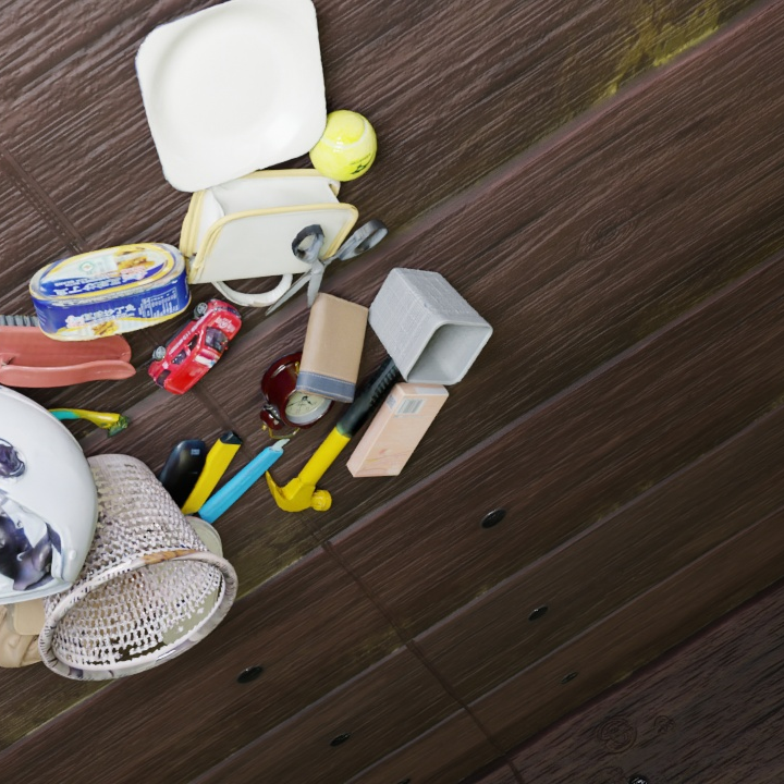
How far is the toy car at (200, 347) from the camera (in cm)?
107.9
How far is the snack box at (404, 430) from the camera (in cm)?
137.3
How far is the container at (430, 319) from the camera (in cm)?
116.1
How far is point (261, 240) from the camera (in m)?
0.98
